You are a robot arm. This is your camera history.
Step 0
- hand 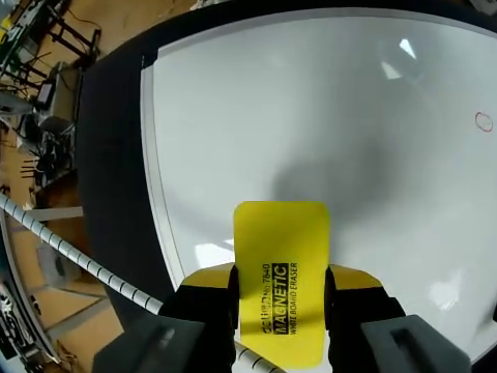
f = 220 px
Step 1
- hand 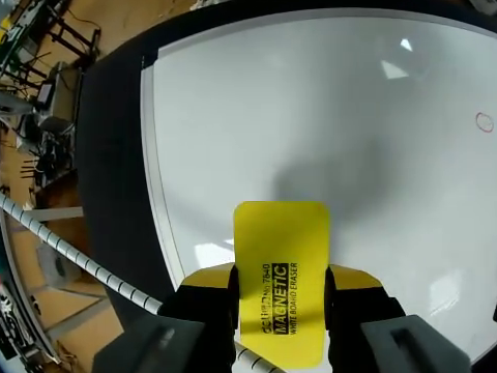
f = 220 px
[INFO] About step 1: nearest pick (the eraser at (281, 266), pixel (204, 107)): The eraser at (281, 266)
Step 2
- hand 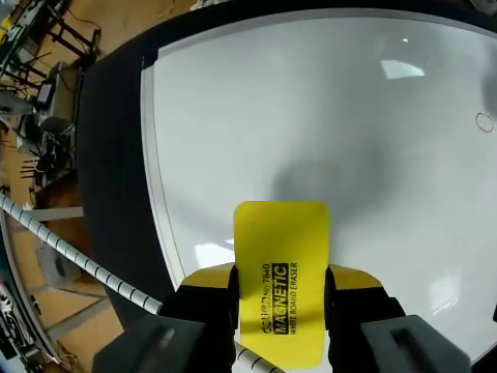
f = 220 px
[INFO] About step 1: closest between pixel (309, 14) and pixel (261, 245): Pixel (261, 245)
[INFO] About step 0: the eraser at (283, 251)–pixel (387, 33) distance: 241 mm
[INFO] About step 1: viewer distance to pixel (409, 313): 154 mm
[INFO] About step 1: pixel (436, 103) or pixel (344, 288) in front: Pixel (344, 288)
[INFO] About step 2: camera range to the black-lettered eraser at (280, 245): 96 mm
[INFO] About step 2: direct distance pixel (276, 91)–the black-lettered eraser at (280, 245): 139 mm
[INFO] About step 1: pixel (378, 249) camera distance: 162 mm
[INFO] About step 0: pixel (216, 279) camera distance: 86 mm
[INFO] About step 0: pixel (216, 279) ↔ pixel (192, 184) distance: 118 mm
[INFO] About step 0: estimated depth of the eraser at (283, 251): 95 mm
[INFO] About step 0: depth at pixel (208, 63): 190 mm
